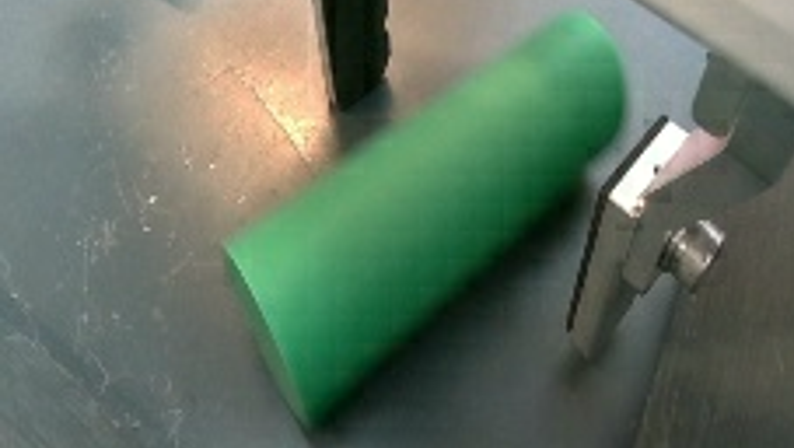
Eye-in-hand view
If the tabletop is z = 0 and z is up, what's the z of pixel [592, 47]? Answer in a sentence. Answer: It's 3.2cm up.
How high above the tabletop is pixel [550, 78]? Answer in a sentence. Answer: Its height is 3.2cm.
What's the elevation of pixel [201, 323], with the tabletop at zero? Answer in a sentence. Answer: Its height is 0.0cm.
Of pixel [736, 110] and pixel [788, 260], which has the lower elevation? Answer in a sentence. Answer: It's pixel [788, 260].
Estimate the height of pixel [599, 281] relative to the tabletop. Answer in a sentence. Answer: It's 2.1cm up.
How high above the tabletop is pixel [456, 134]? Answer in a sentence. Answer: Its height is 3.1cm.
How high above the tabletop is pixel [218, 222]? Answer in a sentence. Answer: It's 0.0cm up.
